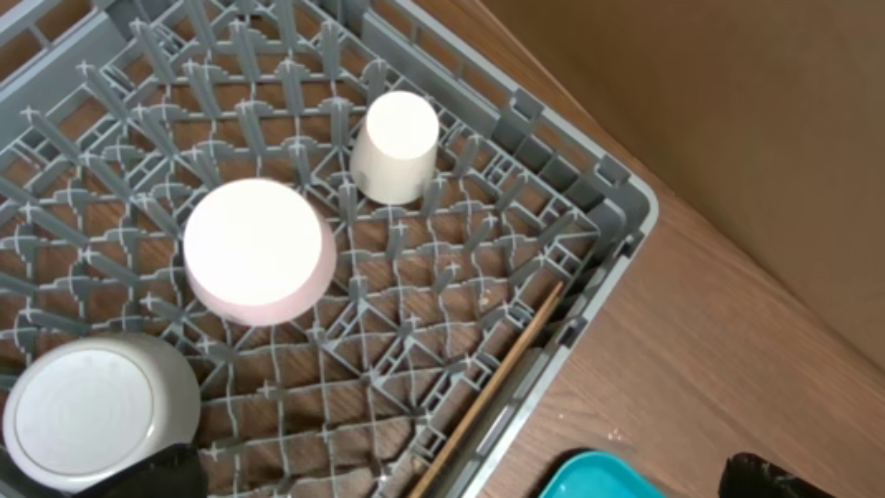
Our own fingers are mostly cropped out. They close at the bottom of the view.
**Question:** lateral delta fingertips to the small white cup near (105, 404)
In cm, please. Digits only. Count right as positive.
**Answer:** -23.7

**Question:** What's the camera's distance to the pink cup near (258, 239)? In cm, please. Digits only.
**Answer:** 40.0

**Question:** For alignment with the pink cup near (258, 239), what lateral step should the arm take? In cm, please. Digits only. Use signs: + is right.
**Answer:** -15.3

**Question:** How far is the small white cup near (105, 404) from where the picture was taken? In cm, please. Digits only.
**Answer:** 35.2

